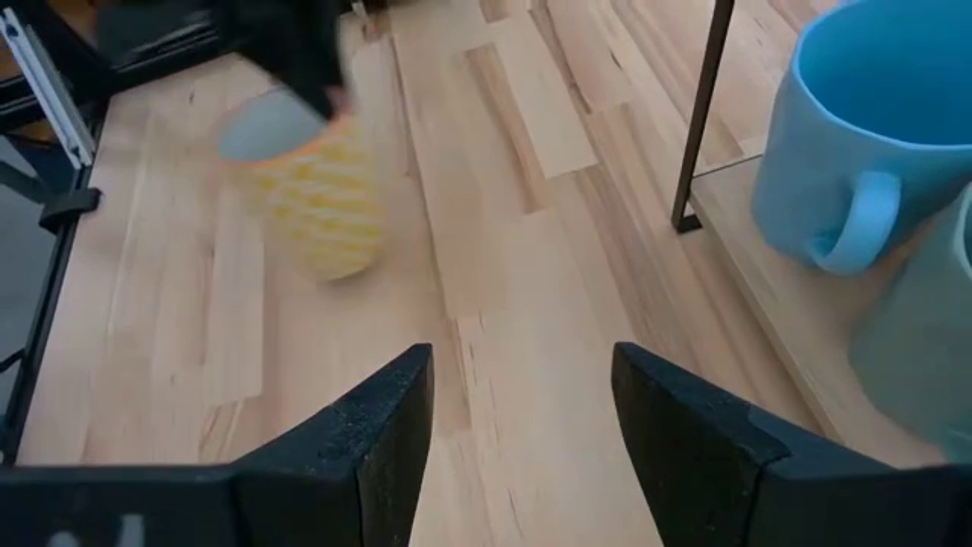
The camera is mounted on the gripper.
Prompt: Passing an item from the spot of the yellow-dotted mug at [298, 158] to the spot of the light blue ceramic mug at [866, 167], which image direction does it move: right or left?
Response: Right.

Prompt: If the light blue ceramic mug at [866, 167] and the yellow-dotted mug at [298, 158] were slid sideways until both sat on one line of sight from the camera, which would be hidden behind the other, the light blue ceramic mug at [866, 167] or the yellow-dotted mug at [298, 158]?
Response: The yellow-dotted mug.

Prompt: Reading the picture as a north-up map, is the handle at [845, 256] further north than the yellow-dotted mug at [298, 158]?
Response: No.

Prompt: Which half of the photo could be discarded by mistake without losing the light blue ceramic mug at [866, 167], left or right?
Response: Left.

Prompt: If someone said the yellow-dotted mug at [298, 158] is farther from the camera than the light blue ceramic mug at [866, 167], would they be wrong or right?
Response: Right.

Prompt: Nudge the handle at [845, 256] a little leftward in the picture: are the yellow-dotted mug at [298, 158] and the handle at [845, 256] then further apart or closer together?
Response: Closer together.

